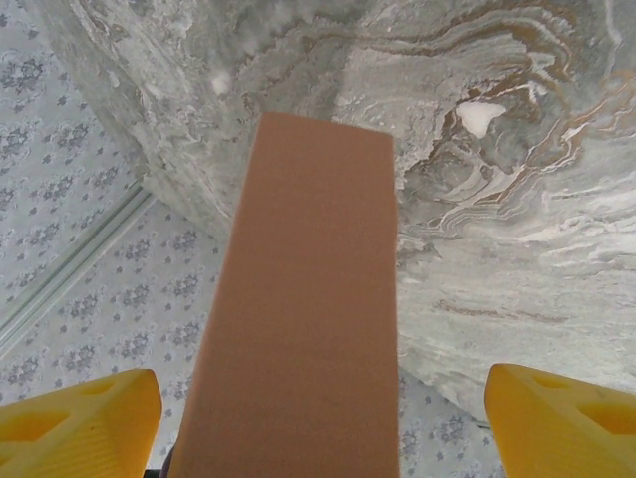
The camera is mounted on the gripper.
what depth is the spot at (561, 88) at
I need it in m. Estimated at 0.140m.
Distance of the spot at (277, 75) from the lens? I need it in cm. 22.9cm, roughly.
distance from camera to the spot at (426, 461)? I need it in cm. The spot at (426, 461) sits about 63.2cm away.
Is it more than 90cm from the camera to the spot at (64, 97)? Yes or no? No.
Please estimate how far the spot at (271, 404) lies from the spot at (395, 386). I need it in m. I'd say 0.024m.
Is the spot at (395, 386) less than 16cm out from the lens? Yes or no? Yes.
